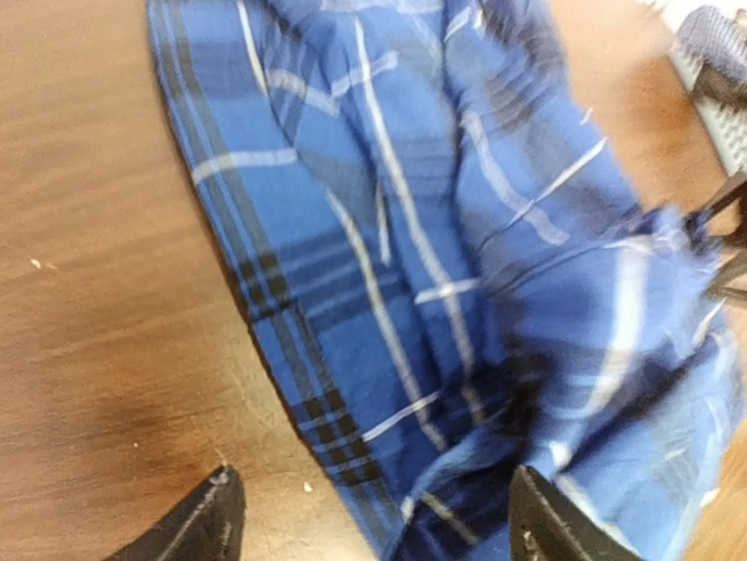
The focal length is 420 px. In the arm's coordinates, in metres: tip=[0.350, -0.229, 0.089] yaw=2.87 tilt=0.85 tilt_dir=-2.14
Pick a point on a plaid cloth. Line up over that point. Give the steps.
Plaid cloth: pixel (471, 309)
Going straight down, the gripper lands at: (318, 466)
Gap right in the picture ≈ 0.061 m
Gap up in the picture ≈ 0.066 m
Picture right, in the arm's axes = (cos(yaw), sin(yaw)) = (cos(2.87), sin(2.87)) = (-0.963, 0.268)
Picture up, in the arm's axes = (-sin(yaw), cos(yaw)) = (-0.268, -0.963)
Move = gap right * picture right + gap up * picture up = 0.061 * (-0.963, 0.268) + 0.066 * (-0.268, -0.963) = (-0.076, -0.047) m
Target = tip + move = (0.350, -0.229) + (-0.076, -0.047) = (0.274, -0.276) m
Length of the move = sqrt((-0.076)^2 + (-0.047)^2) = 0.089 m
Lined up to begin with (within 0.02 m)? 0.089 >= 0.02, so no
